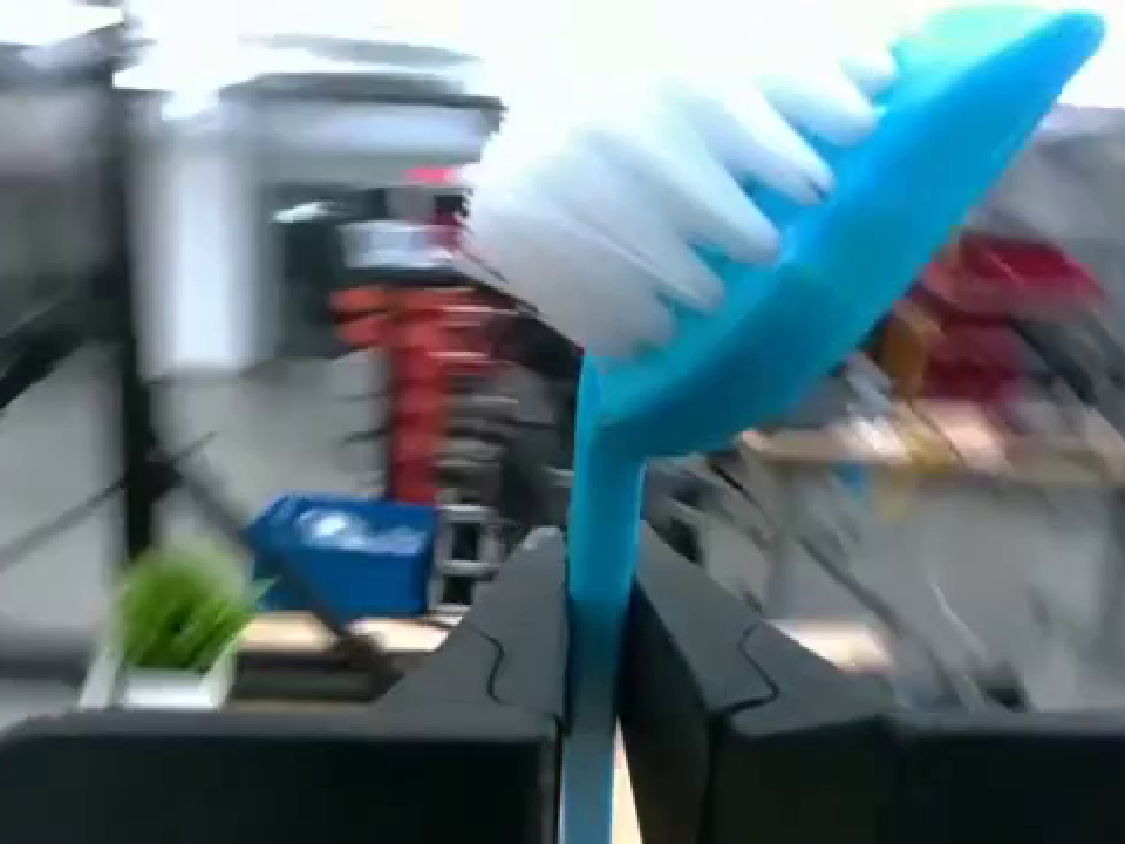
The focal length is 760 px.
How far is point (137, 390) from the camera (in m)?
0.622
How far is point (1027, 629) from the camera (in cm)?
289.3
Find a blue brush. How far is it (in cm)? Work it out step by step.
Location: (720, 320)
Opposite edges: (471, 208), (790, 405)
Span in pixels = sqrt((790 - 471)^2 + (405 - 208)^2) = 375 px
Actual span: about 3.8 cm
Depth = focal length * actual span / span in pixels = 760 * 3.8 / 375 = 7.7 cm
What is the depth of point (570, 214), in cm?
7.3
